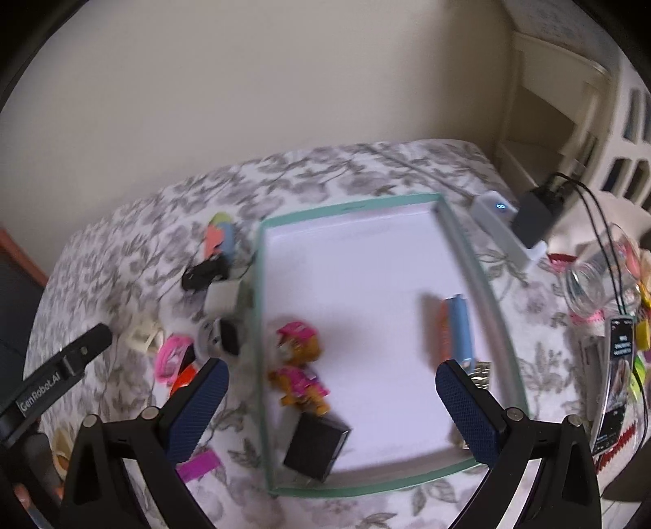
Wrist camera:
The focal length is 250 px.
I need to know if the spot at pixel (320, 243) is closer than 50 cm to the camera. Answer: Yes.
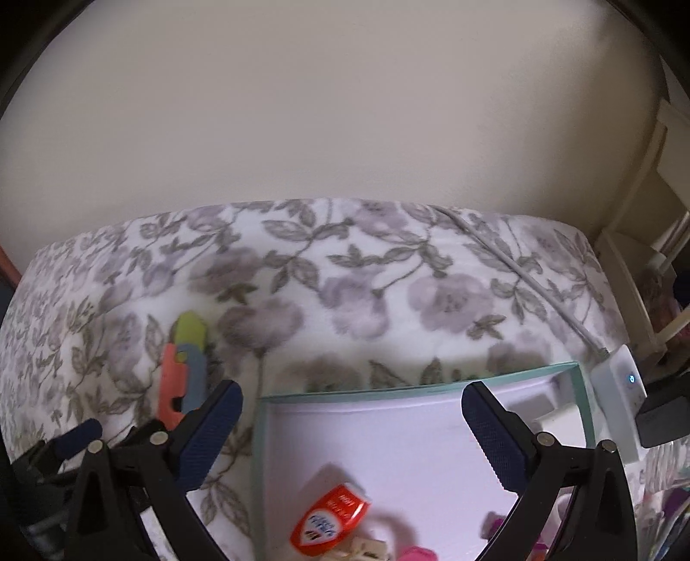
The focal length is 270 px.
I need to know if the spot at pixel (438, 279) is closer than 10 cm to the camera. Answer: No.
